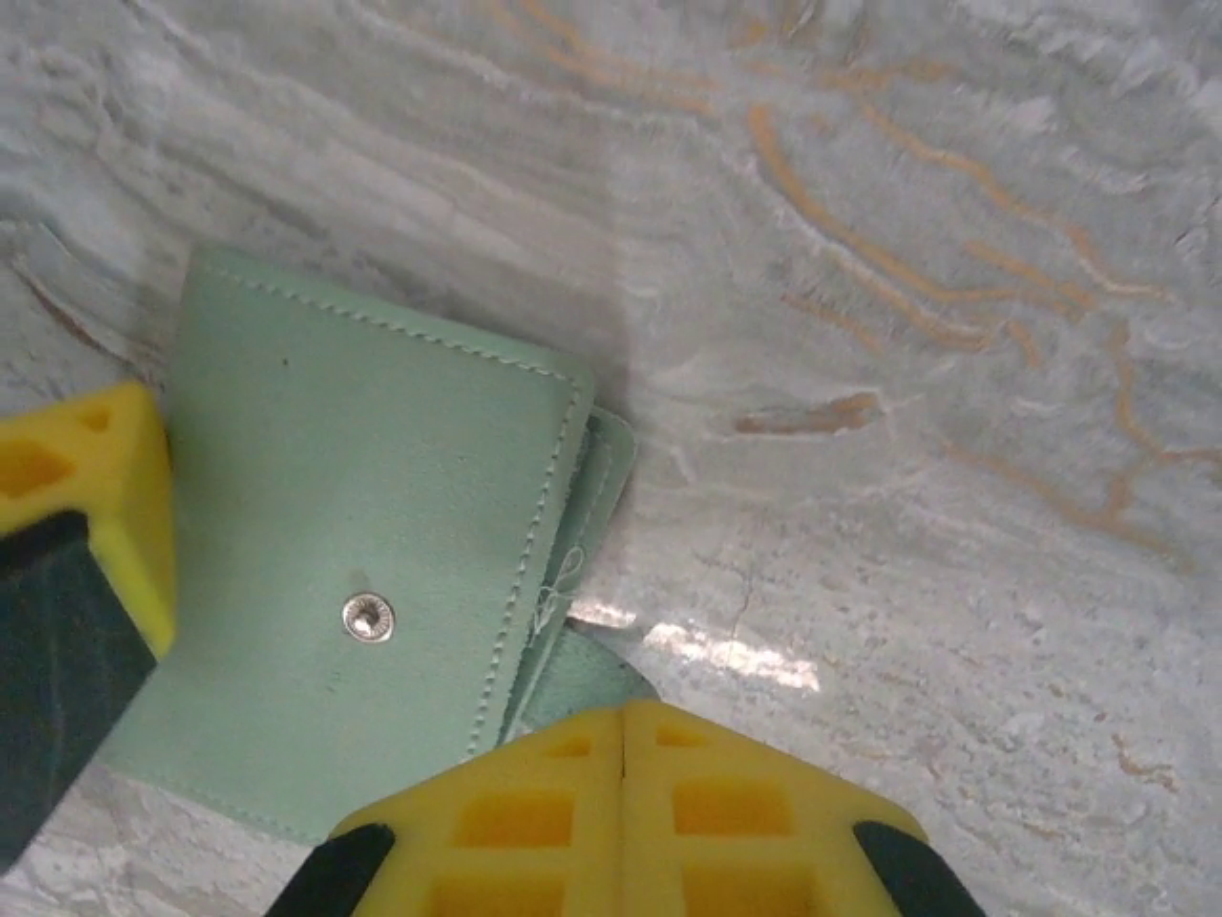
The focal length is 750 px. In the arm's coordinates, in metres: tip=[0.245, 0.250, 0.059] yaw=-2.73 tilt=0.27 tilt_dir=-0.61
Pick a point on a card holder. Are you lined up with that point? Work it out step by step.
Card holder: pixel (365, 516)
Where the gripper would land: (655, 599)
Gap right in the image ≈ -0.048 m
Gap up in the image ≈ 0.019 m
Image right, in the arm's axes = (cos(yaw), sin(yaw)) = (cos(-2.73), sin(-2.73)) = (-0.916, -0.400)
Image up, in the arm's axes = (-sin(yaw), cos(yaw)) = (0.400, -0.916)
Move = gap right * image right + gap up * image up = -0.048 * (-0.916, -0.400) + 0.019 * (0.400, -0.916) = (0.052, 0.002) m
Goal = tip + move = (0.245, 0.250) + (0.052, 0.002) = (0.297, 0.252) m
Distance to move = sqrt(0.052^2 + 0.002^2) = 0.052 m
Lined up (within 0.02 m)? 0.052 >= 0.02, so no
